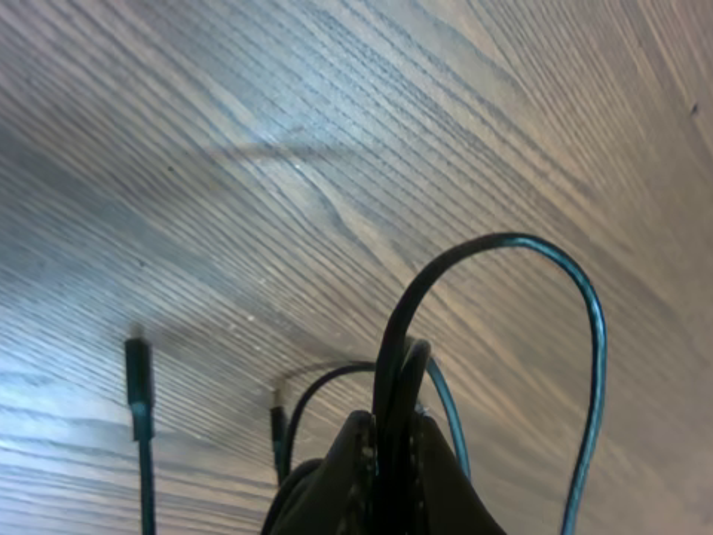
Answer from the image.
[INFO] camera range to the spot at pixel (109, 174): 23.0 centimeters
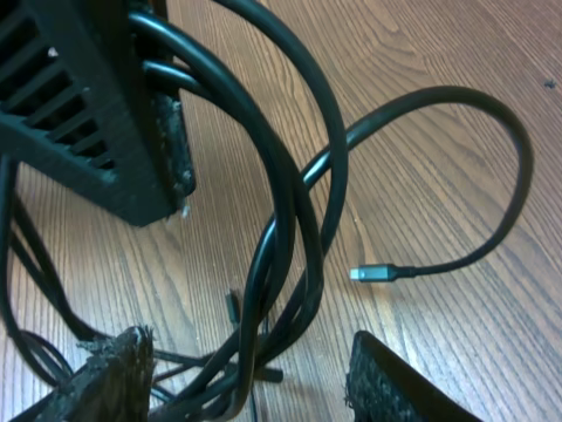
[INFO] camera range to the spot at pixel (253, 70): 43.7 centimeters
